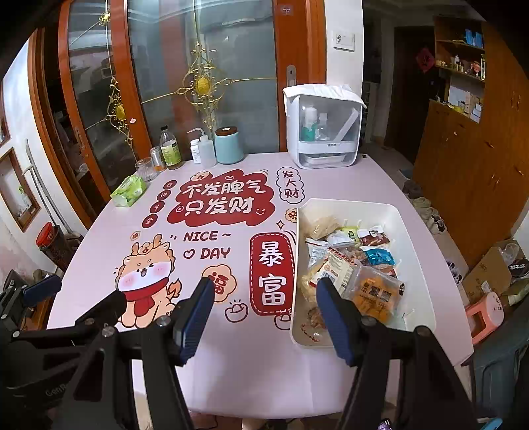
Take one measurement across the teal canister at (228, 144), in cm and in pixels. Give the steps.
Actual size ~ 10.0 cm
Opposite edges: (214, 148), (240, 142)
Apparent size = sqrt((240 - 214)**2 + (148 - 142)**2) = 27 px
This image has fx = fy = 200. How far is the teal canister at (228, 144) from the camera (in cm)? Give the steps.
Depth = focal length * actual size / apparent size = 200 * 10.0 / 27 = 74.1 cm
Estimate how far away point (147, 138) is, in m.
0.74
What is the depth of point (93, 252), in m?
0.46
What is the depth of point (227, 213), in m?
0.54
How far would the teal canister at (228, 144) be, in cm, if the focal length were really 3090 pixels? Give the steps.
Depth = focal length * actual size / apparent size = 3090 * 10.0 / 27 = 1144.4 cm
